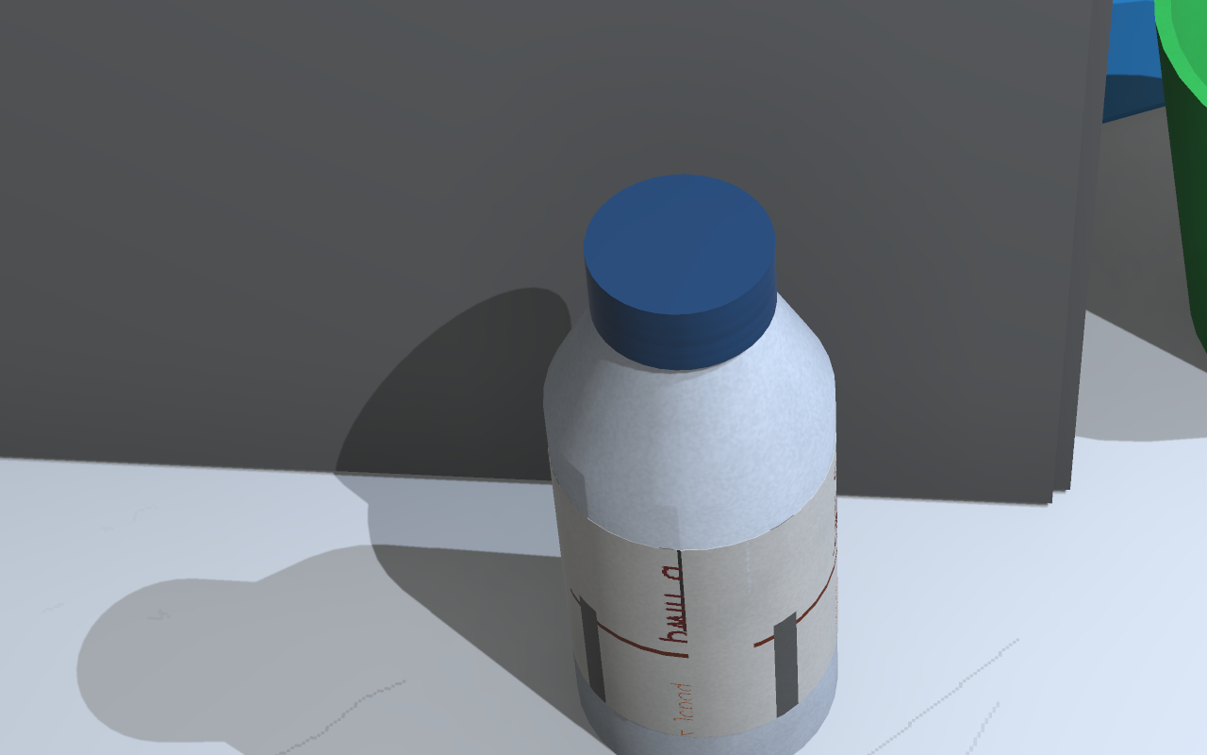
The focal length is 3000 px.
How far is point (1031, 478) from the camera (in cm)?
57.0
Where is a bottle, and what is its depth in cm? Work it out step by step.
Location: (695, 481)
Edge pixels: (551, 468), (836, 462)
Size in pixels = sqrt((836 - 551)^2 + (468 - 462)^2) = 285 px
Physical size ≈ 4.7 cm
Distance from the camera = focal length * physical size / size in pixels = 3000 * 4.7 / 285 = 49.5 cm
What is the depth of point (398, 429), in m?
0.580
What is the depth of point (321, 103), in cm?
51.4
